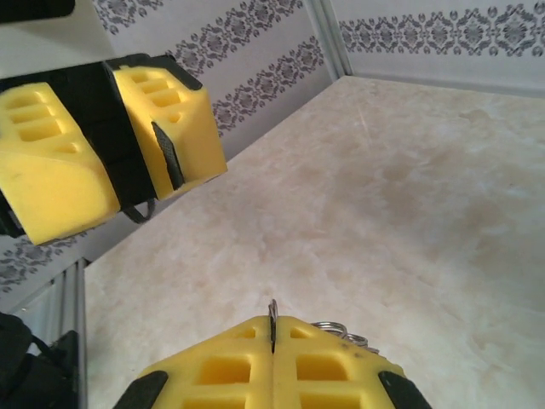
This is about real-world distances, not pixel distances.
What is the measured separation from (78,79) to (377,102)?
0.57m

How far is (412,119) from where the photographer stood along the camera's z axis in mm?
538

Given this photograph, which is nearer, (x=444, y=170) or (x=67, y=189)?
(x=67, y=189)

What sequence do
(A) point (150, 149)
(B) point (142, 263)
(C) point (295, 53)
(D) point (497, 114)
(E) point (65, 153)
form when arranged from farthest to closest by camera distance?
(C) point (295, 53) > (B) point (142, 263) > (D) point (497, 114) > (A) point (150, 149) > (E) point (65, 153)

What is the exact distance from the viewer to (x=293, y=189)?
546 mm

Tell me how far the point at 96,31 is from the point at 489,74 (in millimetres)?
581

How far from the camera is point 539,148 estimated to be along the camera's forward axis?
0.39 m

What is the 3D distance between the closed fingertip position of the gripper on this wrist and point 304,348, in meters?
0.02

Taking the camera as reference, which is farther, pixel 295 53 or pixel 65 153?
pixel 295 53

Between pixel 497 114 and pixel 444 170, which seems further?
pixel 497 114

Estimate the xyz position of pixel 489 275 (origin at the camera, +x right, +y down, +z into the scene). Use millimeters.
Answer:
(203, 63, 311)

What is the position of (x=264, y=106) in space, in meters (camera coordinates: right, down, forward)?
(-0.019, -0.233, 0.771)

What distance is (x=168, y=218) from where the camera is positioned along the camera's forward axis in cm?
66.3

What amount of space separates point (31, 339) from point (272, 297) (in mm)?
303

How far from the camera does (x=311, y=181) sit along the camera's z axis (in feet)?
1.77

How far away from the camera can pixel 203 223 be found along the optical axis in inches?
23.31

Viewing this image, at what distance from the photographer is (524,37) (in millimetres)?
449

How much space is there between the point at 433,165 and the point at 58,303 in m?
0.68

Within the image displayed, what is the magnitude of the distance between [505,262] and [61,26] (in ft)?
1.22

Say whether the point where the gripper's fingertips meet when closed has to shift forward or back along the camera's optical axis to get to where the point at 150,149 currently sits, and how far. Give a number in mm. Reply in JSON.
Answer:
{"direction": "forward", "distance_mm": 34}

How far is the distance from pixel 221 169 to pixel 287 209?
397 millimetres

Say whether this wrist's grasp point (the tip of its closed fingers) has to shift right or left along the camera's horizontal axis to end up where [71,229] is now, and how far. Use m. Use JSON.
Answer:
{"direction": "left", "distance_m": 0.058}

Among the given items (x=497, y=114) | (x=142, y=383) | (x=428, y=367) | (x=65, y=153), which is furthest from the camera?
(x=497, y=114)

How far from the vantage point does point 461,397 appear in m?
0.26

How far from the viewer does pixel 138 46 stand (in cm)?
60.9

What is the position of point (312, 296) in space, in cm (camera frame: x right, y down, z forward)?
(4.5, 10.1, 38.2)

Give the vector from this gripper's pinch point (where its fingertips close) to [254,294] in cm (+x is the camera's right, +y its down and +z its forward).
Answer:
(-2.4, 7.3, 32.9)
